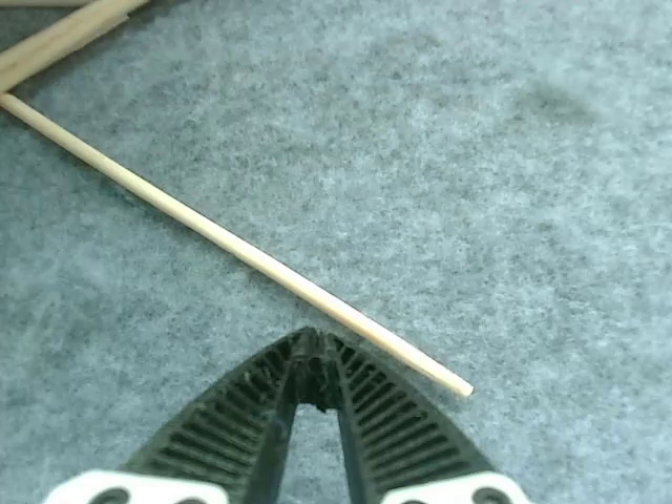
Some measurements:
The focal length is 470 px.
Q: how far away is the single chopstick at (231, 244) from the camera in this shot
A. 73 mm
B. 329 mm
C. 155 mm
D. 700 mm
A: C
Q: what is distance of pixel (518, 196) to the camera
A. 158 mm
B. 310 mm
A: A
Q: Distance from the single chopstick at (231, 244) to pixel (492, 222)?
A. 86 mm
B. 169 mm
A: A
